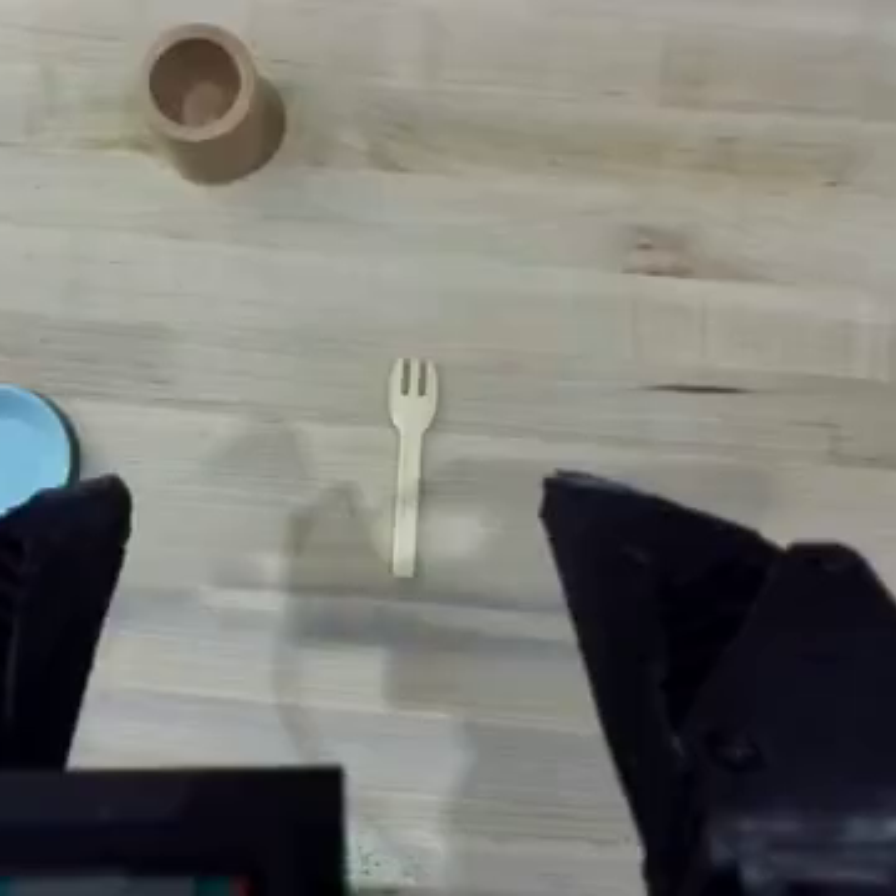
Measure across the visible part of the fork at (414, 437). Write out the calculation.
True span ≈ 11.2 cm
Opposite edges: (414, 359), (414, 576)
Span in the image = 576 - 359 = 217 px
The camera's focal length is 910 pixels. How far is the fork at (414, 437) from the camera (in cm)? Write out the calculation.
Depth = focal length × true span / span in the image = 910 × 11.2 / 217 = 47.0 cm
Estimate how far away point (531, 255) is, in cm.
47.9
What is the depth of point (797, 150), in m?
0.479
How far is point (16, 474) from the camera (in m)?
0.475
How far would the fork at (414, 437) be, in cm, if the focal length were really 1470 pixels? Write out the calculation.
Depth = focal length × true span / span in the image = 1470 × 11.2 / 217 = 75.9 cm
